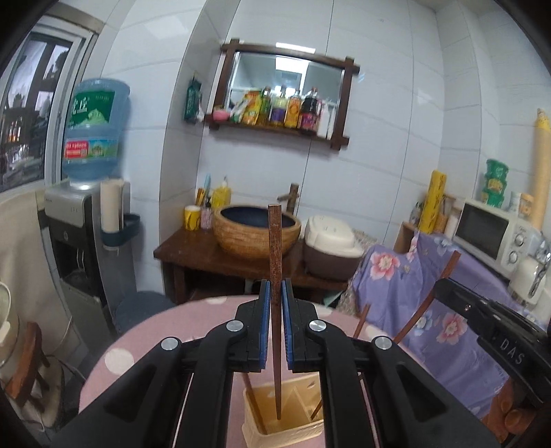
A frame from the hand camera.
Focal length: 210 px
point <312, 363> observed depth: 67 mm
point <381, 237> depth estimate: 1218 mm
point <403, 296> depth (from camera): 742 mm
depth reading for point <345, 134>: 1024 mm
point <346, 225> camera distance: 850 mm
